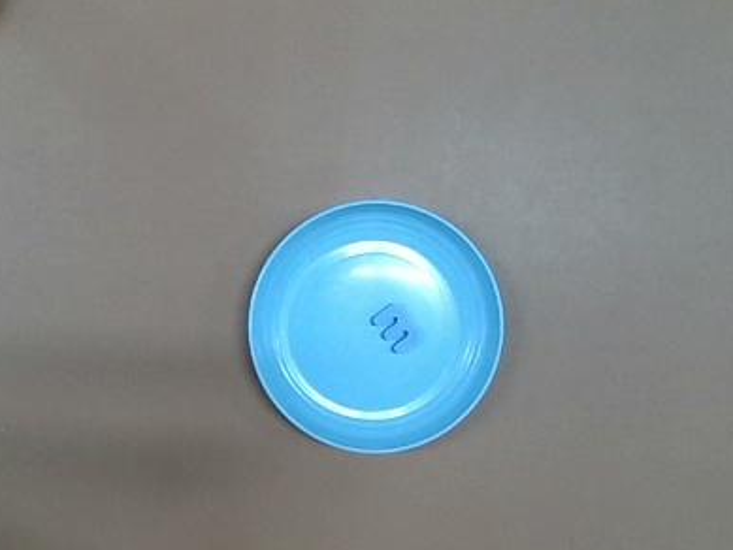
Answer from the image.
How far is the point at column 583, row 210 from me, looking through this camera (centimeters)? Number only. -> 60.0
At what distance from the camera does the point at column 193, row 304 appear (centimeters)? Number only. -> 58.7
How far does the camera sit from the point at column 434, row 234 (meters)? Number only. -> 0.581
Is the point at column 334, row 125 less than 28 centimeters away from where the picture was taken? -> No.
